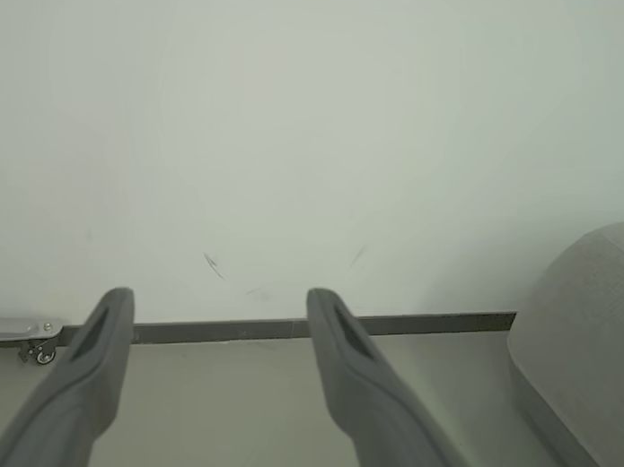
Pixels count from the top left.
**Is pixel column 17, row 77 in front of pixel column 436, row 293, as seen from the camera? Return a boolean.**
True

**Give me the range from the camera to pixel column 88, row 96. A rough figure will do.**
From where the picture was taken, pixel column 88, row 96 is about 0.60 meters away.

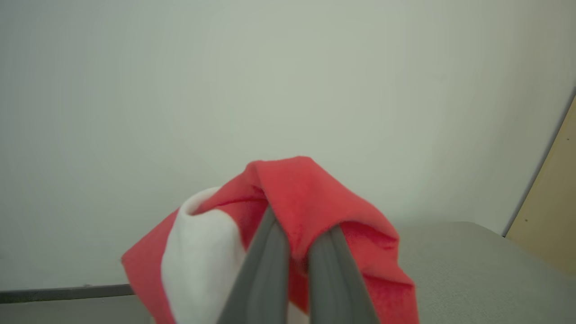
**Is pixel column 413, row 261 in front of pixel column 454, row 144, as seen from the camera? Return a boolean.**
True

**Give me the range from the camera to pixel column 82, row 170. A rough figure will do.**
From where the picture was taken, pixel column 82, row 170 is about 0.56 meters away.

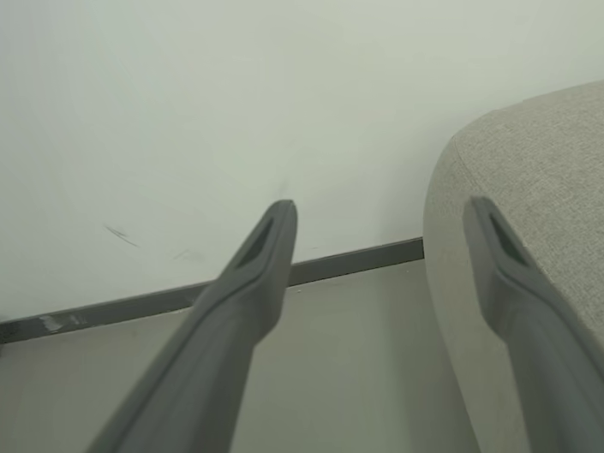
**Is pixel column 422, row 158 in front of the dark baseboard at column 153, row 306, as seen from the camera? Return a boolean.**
True

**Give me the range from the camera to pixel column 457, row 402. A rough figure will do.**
From where the picture was taken, pixel column 457, row 402 is about 0.54 meters away.

